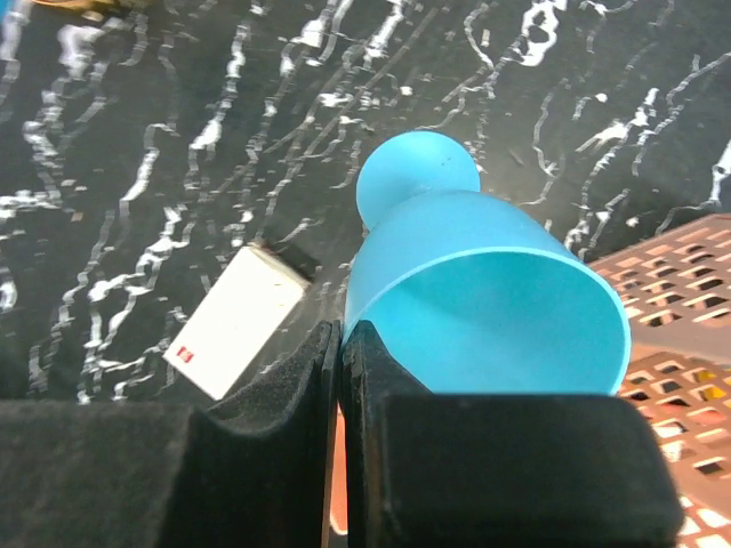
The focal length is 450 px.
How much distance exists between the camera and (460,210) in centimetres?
14.2

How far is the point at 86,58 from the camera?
0.346 metres

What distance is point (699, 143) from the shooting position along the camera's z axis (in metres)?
0.308

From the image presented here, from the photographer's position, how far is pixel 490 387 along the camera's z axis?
0.169m

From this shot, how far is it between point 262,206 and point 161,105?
110 millimetres

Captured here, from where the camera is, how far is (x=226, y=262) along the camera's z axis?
0.361 metres

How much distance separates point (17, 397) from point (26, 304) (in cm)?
9.0

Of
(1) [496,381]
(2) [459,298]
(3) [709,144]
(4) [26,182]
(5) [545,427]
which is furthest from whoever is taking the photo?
(4) [26,182]

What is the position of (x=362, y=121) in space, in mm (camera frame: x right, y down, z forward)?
(-3, -116, 331)

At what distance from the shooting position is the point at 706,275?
0.737ft

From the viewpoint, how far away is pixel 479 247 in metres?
0.114

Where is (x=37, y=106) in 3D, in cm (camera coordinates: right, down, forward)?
(-26.5, -13.8, 35.7)

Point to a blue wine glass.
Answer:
(480, 285)

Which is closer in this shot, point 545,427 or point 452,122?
point 545,427

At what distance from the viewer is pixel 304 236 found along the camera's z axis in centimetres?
35.0

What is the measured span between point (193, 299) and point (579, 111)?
327 mm

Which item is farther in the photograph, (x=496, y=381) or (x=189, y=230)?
(x=189, y=230)

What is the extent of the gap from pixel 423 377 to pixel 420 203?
0.218 feet
